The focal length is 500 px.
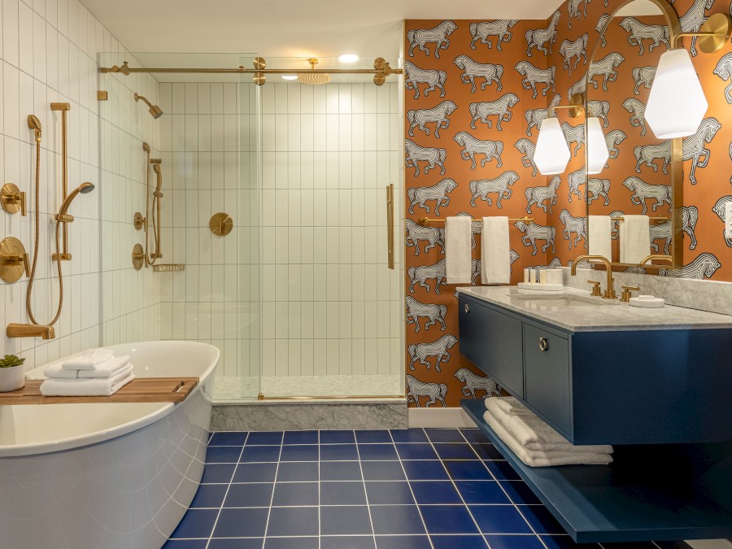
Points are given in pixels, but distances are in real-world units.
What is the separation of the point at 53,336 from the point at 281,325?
4.73 feet

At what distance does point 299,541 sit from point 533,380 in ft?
3.56

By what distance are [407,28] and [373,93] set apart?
1.41ft

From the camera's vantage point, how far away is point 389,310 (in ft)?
11.3

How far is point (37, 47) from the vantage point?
85.6 inches

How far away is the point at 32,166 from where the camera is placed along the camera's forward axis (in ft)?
6.96

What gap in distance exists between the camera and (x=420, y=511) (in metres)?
2.12

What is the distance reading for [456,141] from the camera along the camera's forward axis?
10.2 feet

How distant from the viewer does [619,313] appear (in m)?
1.92

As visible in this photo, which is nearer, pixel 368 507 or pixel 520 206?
pixel 368 507

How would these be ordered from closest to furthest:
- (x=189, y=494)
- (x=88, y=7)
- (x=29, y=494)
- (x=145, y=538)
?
(x=29, y=494)
(x=145, y=538)
(x=189, y=494)
(x=88, y=7)

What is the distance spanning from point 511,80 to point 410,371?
1891 mm

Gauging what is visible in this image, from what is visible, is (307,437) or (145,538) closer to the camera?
(145,538)

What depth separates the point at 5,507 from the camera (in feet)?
4.31

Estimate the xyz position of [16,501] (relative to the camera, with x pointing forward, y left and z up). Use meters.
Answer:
(1.31, 0.98, -0.63)

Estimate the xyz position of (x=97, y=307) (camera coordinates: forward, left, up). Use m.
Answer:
(2.74, 1.55, -0.19)

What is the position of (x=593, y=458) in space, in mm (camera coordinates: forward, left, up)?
(2171, -938, -765)

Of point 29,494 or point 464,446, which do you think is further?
point 464,446

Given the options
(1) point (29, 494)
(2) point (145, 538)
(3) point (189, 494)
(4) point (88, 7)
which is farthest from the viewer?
(4) point (88, 7)

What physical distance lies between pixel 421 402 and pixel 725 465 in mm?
1581

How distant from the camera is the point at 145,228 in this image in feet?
10.0

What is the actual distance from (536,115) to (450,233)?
924 mm

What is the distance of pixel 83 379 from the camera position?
1.71m
